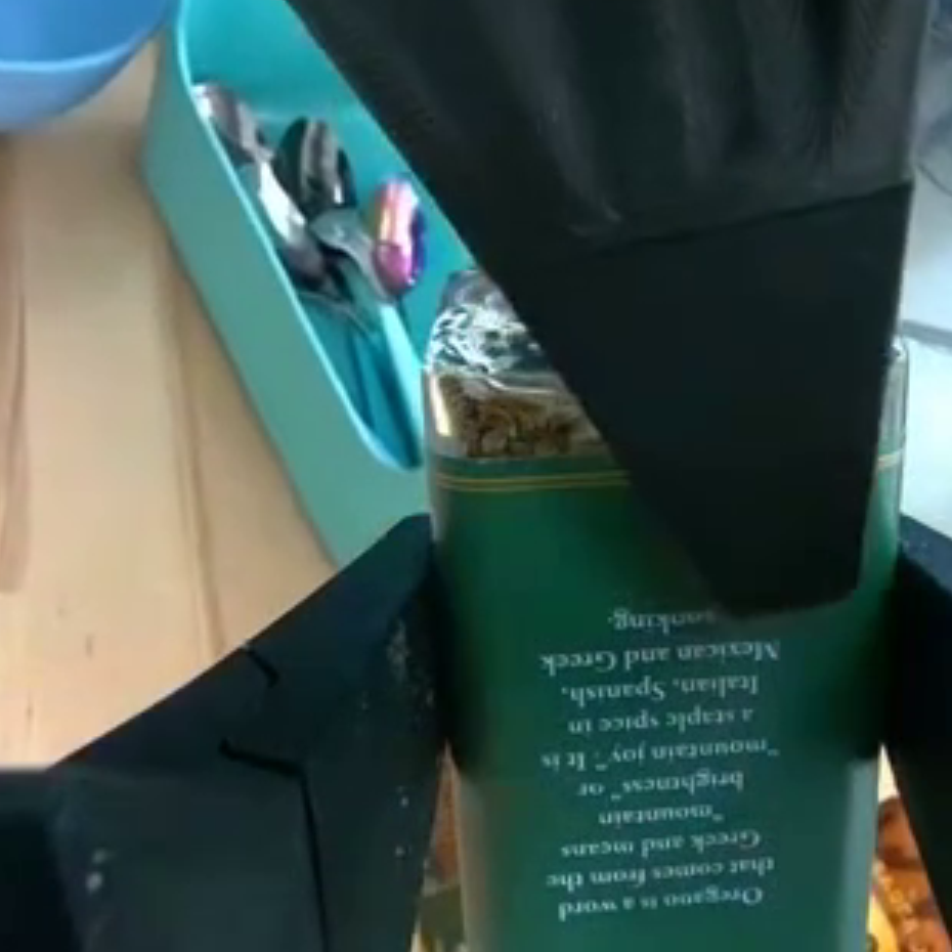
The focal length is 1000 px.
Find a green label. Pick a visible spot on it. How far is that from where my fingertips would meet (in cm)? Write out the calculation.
Where the fingertips would meet: at (675, 567), depth ~ 10.9 cm
Green label: at (661, 744), depth ~ 8.8 cm
Ahead = object depth - fingertip depth = 8.8 - 10.9 = -2.1 cm
Right of the fingertips ~ -0.3 cm
Down from the fingertips ~ 1.2 cm
Distance = sqrt(ahead**2 + right**2 + down**2) = sqrt((-2.1)**2 + (-0.3)**2 + 1.2**2) = 2.4 cm
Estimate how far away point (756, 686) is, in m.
0.087
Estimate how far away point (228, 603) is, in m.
0.343
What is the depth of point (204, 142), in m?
0.349
